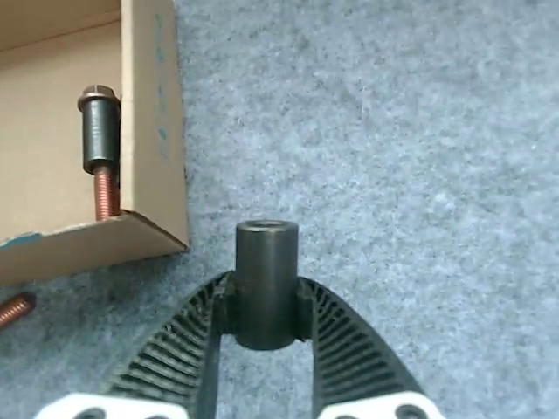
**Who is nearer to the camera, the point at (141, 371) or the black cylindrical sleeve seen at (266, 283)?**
the point at (141, 371)

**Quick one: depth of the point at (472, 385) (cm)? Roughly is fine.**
approx. 14 cm

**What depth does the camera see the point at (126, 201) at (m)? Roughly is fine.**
approx. 0.13 m

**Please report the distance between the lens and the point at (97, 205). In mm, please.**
approx. 182 mm

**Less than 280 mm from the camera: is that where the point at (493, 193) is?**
yes

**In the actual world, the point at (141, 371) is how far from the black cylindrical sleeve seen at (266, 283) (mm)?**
approx. 38 mm

